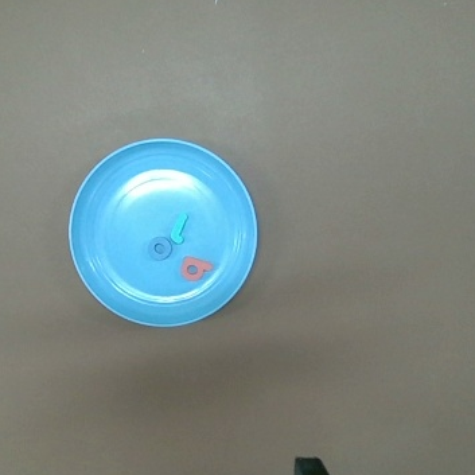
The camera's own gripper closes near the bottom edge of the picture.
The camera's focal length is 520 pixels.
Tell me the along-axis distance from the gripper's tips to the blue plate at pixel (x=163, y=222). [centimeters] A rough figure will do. The blue plate at pixel (x=163, y=222) is 41 centimeters ahead.
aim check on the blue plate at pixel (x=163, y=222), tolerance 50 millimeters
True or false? False
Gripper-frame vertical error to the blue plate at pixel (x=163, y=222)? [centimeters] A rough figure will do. In the gripper frame, the vertical correction needed to align with the blue plate at pixel (x=163, y=222) is 8 centimeters up.
